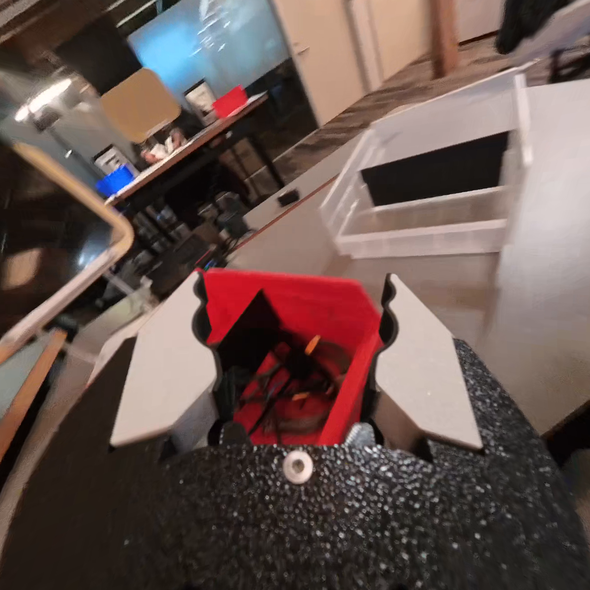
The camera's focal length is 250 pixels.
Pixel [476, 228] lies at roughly 26.6 centimeters from the camera.
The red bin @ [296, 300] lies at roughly 28.6 centimeters from the camera.
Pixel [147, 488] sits 4.6 centimeters from the camera.
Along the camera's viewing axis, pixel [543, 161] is 35.2 centimeters out.
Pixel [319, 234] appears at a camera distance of 49.5 centimeters.
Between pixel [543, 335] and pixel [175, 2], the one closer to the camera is pixel [543, 335].
